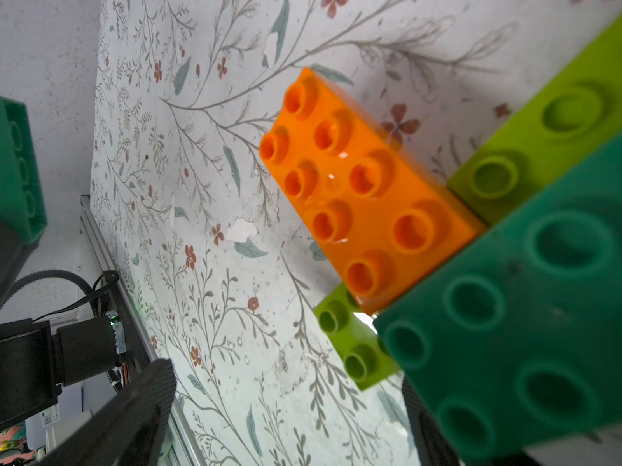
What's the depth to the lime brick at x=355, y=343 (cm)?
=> Its depth is about 9.6 cm.
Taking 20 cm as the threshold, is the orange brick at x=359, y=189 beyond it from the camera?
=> no
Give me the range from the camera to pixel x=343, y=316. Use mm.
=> 98 mm.
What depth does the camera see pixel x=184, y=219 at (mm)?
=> Roughly 212 mm from the viewpoint.
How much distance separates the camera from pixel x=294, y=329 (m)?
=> Depth: 0.140 m.
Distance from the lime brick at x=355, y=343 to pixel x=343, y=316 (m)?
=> 0.009 m
